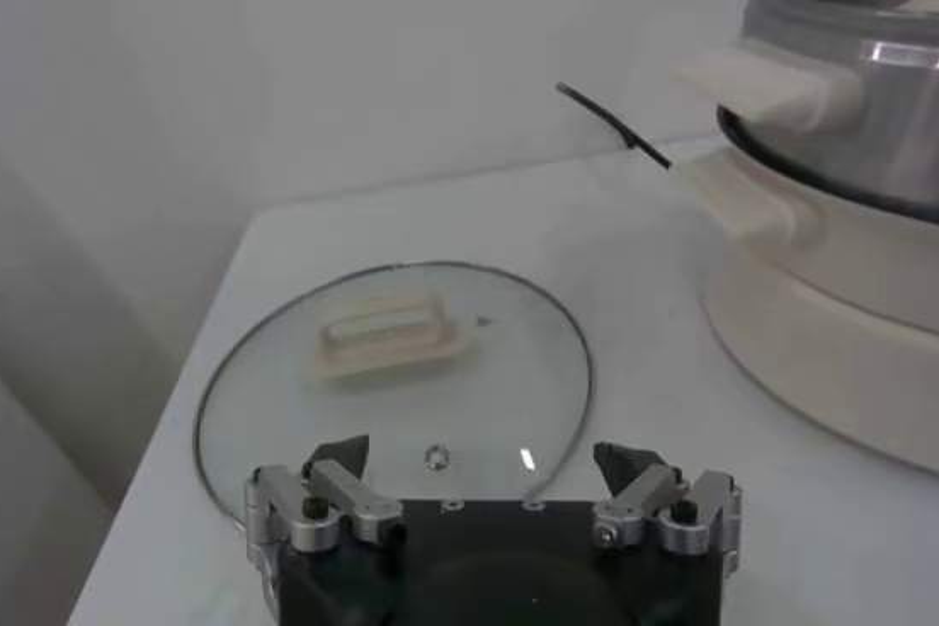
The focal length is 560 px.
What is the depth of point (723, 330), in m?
0.38
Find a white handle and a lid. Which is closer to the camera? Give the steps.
White handle: at (759, 211), depth: about 27.2 cm
Lid: at (426, 354), depth: about 36.9 cm
Compare the depths: 27.2 < 36.9
Answer: white handle
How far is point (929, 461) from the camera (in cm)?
28.1
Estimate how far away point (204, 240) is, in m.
0.67
